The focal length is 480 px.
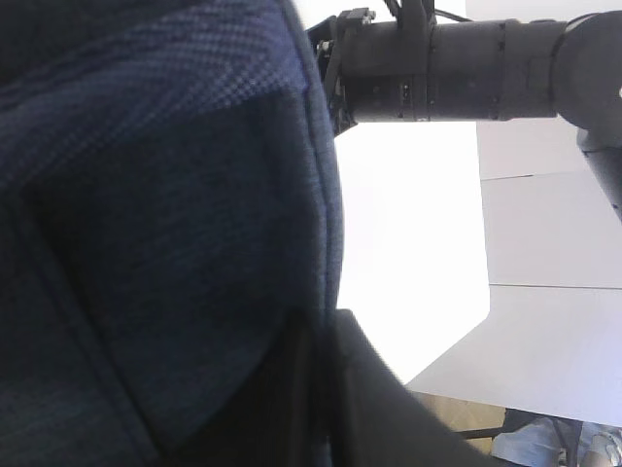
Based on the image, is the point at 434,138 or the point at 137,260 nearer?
the point at 137,260

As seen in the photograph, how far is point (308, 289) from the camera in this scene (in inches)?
4.07

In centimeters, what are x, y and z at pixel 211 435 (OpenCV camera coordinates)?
(-1.4, 3.1, 6.8)

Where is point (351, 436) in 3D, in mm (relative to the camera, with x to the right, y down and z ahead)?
(6, 31, 68)

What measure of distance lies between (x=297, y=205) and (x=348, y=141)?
356mm

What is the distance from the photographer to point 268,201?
9.9cm

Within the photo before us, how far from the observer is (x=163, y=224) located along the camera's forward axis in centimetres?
9.2

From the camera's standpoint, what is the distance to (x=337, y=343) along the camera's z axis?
97 mm

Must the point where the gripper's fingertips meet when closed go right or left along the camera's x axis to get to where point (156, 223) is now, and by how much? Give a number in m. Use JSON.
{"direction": "left", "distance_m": 0.032}

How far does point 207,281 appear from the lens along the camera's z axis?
100 mm

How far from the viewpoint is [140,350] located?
3.89 inches

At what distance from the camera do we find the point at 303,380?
0.086 meters

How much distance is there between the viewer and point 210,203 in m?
0.095

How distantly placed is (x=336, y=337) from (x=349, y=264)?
33.7 cm

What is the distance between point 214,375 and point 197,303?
17 mm

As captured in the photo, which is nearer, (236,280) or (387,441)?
(387,441)

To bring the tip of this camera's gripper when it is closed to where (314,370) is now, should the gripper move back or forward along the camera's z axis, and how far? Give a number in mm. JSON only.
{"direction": "back", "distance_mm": 27}

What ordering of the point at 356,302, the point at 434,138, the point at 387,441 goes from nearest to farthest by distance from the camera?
1. the point at 387,441
2. the point at 356,302
3. the point at 434,138

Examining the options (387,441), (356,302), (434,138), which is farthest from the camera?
(434,138)

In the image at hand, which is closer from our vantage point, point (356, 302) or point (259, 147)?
point (259, 147)

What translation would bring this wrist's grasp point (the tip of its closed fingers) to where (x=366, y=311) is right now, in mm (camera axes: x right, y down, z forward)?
(51, 54, 337)

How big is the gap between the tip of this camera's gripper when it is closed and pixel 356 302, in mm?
328

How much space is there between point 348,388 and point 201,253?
3.9 centimetres

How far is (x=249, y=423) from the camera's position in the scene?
0.071 meters

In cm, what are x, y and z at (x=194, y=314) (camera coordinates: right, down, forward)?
(-2.5, 2.0, 10.1)

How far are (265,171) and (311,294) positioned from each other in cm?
2.8

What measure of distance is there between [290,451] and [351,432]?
0.010m
